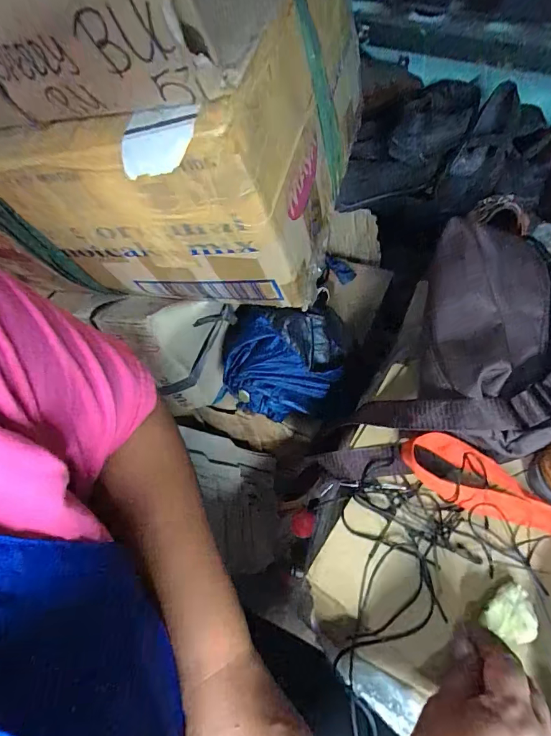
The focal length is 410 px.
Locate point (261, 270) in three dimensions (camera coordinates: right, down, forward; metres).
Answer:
(-0.013, -0.087, 0.366)

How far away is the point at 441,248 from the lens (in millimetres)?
425

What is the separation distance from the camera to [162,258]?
0.38 meters

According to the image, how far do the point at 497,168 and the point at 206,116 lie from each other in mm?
560

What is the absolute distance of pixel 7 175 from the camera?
320 millimetres

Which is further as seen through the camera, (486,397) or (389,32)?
(389,32)

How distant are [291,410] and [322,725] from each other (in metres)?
0.30

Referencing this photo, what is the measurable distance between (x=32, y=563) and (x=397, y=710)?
1.027 feet

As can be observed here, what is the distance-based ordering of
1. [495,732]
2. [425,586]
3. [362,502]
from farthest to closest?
1. [362,502]
2. [425,586]
3. [495,732]

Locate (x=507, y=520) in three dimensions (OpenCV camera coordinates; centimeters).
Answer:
(20.5, 13.5, 36.0)

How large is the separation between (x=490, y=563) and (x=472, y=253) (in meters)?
0.28

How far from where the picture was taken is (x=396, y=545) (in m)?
0.34

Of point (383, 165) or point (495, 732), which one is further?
point (383, 165)

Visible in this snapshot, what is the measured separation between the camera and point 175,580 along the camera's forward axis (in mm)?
272

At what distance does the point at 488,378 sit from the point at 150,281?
0.34 metres

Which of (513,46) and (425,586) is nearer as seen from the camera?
(425,586)

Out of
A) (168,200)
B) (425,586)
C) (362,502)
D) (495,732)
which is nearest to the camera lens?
(495,732)

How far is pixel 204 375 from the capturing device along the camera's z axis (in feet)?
1.68

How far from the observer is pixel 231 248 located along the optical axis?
34.3cm

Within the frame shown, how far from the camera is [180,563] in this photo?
0.28m

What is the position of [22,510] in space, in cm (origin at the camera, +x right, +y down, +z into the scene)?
(-11.0, 6.2, 17.7)

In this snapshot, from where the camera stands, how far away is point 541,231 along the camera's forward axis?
1.786ft

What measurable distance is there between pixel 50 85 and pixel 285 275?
212mm
